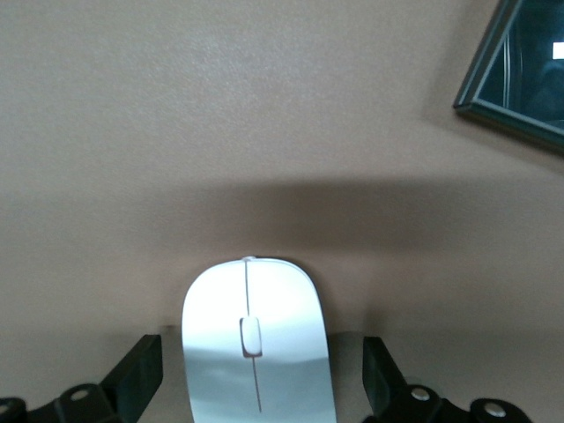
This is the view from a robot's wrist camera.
**Estimate how far from the lens the mouse is. Tell me briefly.**
Maybe 13.6 cm.

**To line the hand up with the mouse, how far left or right, and how far up or down? Tell me briefly.**
You'd go 0.1 cm left and 1.6 cm up.

